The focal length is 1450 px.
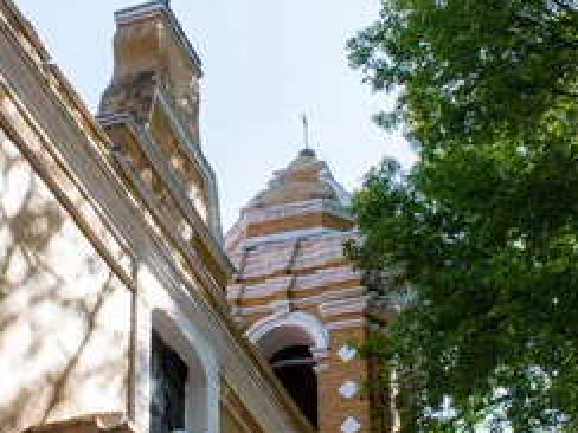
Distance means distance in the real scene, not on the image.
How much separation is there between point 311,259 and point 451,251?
14.9 ft

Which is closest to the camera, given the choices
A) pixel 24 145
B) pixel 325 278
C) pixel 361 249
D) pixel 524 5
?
pixel 24 145

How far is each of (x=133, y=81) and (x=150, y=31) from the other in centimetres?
62

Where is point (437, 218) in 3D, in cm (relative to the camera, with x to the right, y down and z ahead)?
(111, 2, 1104)

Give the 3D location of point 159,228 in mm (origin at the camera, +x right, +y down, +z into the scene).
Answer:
(-797, 74, 8914)

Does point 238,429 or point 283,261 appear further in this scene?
point 283,261

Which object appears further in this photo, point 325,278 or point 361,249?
point 325,278

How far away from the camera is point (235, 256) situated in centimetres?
1618

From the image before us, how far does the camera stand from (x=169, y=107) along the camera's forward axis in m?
10.6

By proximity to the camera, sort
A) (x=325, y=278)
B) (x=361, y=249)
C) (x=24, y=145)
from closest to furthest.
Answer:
(x=24, y=145), (x=361, y=249), (x=325, y=278)

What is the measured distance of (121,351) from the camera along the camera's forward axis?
8.00 metres

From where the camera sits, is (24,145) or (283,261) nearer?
(24,145)

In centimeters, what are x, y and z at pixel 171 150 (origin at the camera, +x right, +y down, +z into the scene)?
(-86, -48, 1054)

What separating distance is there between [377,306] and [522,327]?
16.4 feet

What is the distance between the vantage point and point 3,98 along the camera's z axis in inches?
276

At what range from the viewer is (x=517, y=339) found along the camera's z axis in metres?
9.87

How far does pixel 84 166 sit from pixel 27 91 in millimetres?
738

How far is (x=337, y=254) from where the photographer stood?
15.2 meters

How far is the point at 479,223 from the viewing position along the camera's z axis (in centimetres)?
1035

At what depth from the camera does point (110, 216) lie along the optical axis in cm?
816

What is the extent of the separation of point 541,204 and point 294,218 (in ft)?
23.2

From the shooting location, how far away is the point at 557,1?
9.77 m

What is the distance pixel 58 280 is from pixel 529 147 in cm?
420
